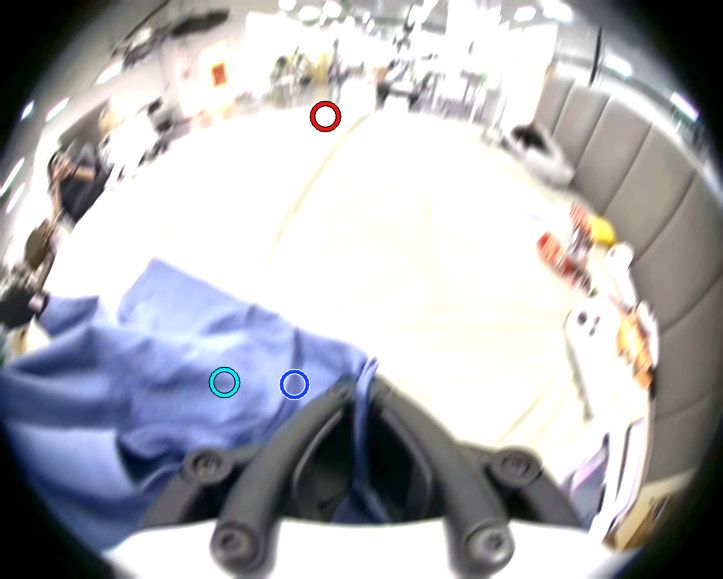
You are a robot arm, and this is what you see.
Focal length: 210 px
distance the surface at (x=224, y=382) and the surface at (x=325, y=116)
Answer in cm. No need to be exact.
distance from the surface at (x=224, y=382) to the surface at (x=325, y=116) is roughly 66cm
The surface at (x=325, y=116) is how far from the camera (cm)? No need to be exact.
The z-distance from the camera to the surface at (x=325, y=116) is 48cm.
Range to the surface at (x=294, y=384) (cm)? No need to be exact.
The surface at (x=294, y=384) appears at a camera distance of 13cm.
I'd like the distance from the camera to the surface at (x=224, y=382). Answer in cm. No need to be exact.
Along the camera's viewing axis, the surface at (x=224, y=382) is 12cm out.
